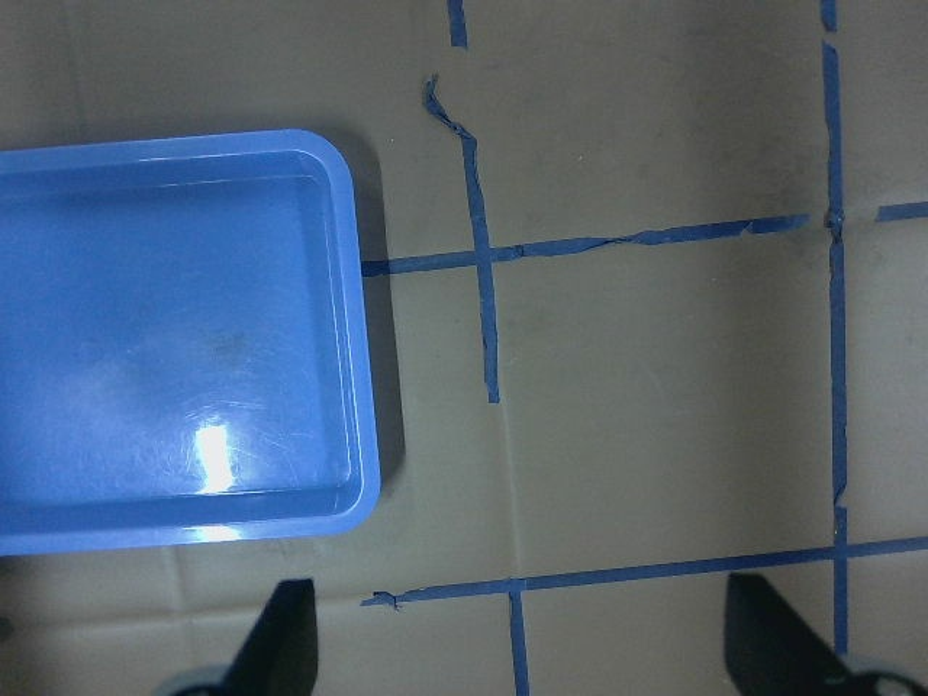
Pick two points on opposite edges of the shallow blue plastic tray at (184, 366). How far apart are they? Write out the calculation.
True size ≈ 26.4 cm
Edge pixels: (165, 140), (191, 542)
Size in pixels = √((191 - 165)² + (542 - 140)²) = 403 px
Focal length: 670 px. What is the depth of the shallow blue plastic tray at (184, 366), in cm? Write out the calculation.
Distance from the camera = focal length · true size / size in pixels = 670 · 26.4 / 403 = 43.9 cm
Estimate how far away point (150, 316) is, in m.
0.46
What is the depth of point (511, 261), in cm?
45.6
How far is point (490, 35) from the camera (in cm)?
43.3
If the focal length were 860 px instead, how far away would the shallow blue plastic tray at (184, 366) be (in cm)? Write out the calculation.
Distance from the camera = focal length · true size / size in pixels = 860 · 26.4 / 403 = 56.3 cm
